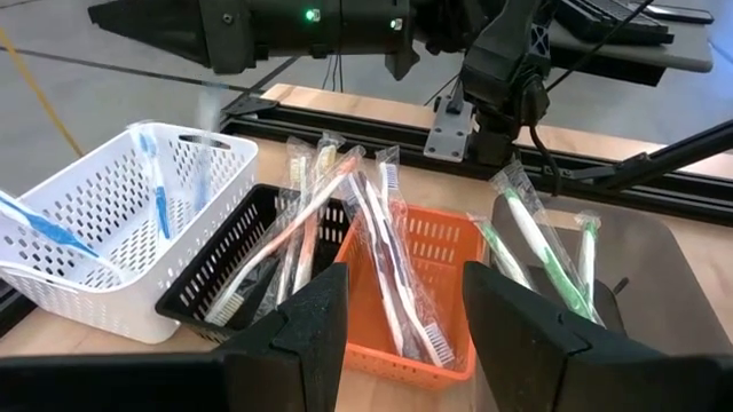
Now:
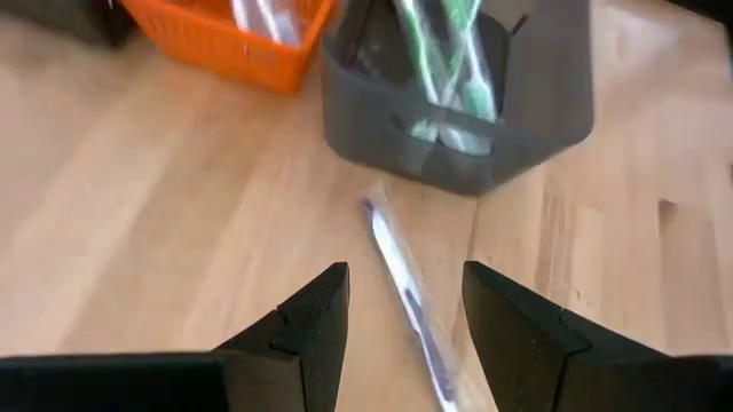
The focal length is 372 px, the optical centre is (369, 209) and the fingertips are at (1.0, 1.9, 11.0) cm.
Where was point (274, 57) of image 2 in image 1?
[437, 377]
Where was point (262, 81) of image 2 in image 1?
[417, 384]
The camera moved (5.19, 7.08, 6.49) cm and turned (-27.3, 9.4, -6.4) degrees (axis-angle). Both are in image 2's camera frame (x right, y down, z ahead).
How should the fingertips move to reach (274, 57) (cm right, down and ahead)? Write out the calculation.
Match in image 1: (437, 377)
Lens distortion: small
Without the rotation = (437, 377) rotated by (27.3, -9.4, 6.4) degrees = (363, 191)
Disparity in y = 191 - 57 = 134 px
Pixels from centre = 191 - 209 = -18 px
Depth = (focal length · move down - pixels from centre · move ahead) / disparity = (372 · 7.08 - (-18) · 6.49) / 134 = (2633.76 - (-116.82)) / 134 = 2750.58 / 134 = 20.5 cm
Right of the camera = (x - centre x) · depth / focal length = (274 - 369) · 20.5 / 372 = -5.2 cm
Down from the camera = (y - centre y) · depth / focal length = (57 - 209) · 20.5 / 372 = -8.4 cm
Offset = (right, down, depth) - fingertips = (-5.2, -8.4, 20.5) - (1.0, 1.9, 11.0) = (-6.2, -10.3, 9.5) cm
Is that point where the fingertips would close? no
